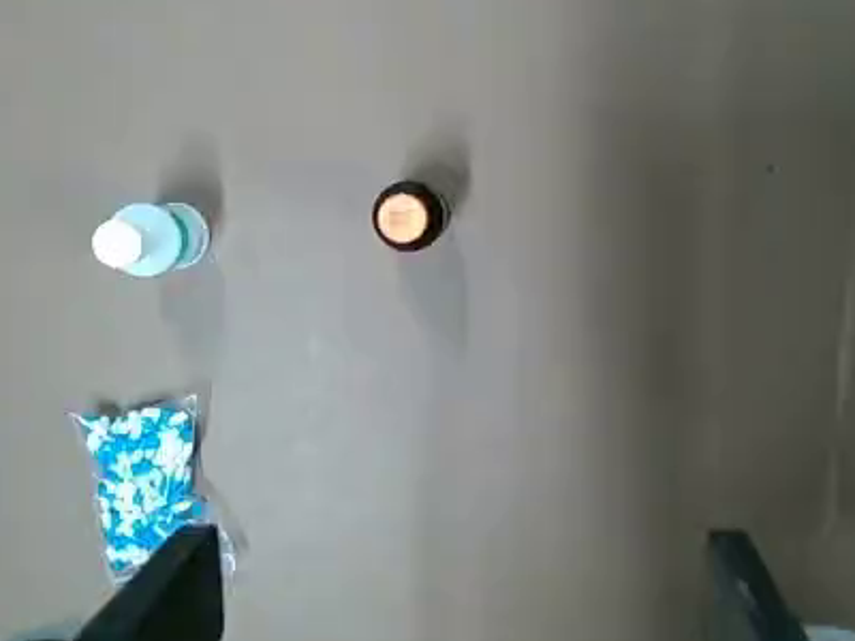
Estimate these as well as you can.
Identify whether the small white bottle is left or right of the gripper in the image.

left

At what distance from the camera does the small white bottle appear? [m] Leave out the unit.

0.504

Per the end effector's camera, does it need to go up or down to point at the small white bottle?

up

